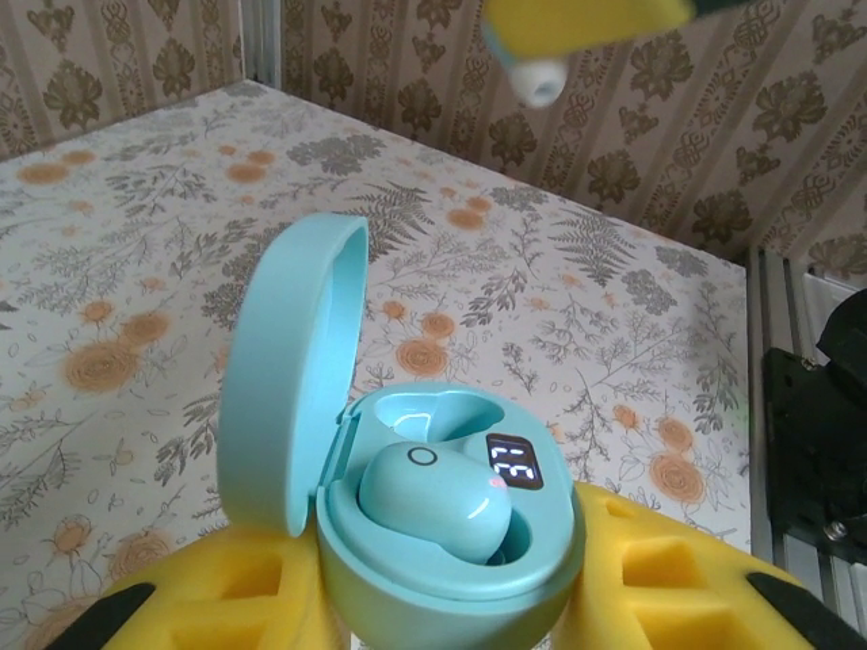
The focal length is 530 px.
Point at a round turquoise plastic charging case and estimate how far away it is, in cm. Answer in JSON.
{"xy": [389, 581], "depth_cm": 6.2}
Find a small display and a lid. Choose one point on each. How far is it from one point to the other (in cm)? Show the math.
Small display: at (512, 461), depth ≈ 8.6 cm
Lid: at (290, 369), depth ≈ 5.3 cm
Offset in the image plane ≈ 3.2 cm
Depth offset = 8.6 - 5.3 = 3.3 cm
Straight-line distance = √(offset in the image plane² + depth offset²) = √(3.2² + 3.3²) = 4.6 cm
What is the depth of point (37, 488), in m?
0.285
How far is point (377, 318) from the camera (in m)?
0.433
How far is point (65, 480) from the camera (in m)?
0.291
